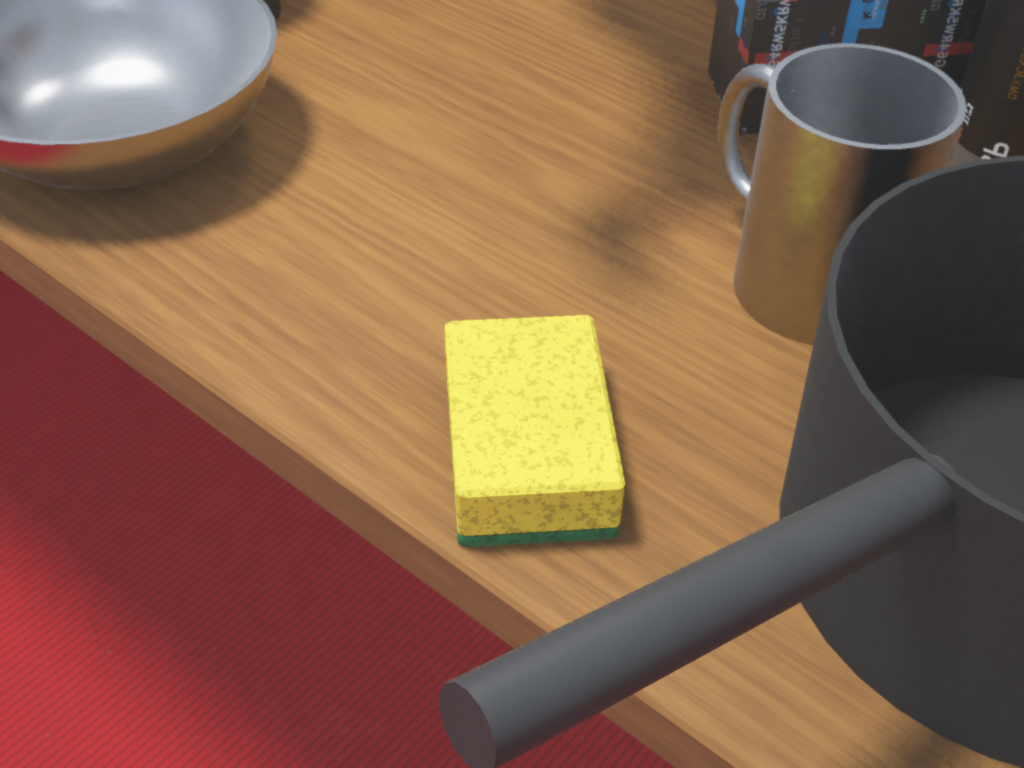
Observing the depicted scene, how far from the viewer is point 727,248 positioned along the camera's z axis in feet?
2.044

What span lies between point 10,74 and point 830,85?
0.432m

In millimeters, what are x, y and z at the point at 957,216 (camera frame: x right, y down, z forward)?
(173, -65, 492)

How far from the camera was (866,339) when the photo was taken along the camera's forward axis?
516 mm

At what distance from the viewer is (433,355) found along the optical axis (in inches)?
22.27

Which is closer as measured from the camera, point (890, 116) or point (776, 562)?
point (776, 562)

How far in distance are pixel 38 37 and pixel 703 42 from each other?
0.382m

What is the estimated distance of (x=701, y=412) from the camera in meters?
0.543

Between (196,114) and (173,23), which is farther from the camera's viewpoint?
(173,23)

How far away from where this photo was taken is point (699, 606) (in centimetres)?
31.2

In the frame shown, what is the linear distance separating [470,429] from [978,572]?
0.195 meters

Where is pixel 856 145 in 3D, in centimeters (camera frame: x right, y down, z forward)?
(13.6, -9.4, 50.0)

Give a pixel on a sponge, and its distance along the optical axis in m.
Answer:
(531, 432), 0.489 m

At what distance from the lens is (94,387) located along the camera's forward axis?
1434 millimetres

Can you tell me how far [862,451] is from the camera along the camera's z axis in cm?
39.9

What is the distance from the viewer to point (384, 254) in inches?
24.23

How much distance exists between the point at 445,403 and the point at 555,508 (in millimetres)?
90

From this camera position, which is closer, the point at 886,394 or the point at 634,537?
the point at 634,537
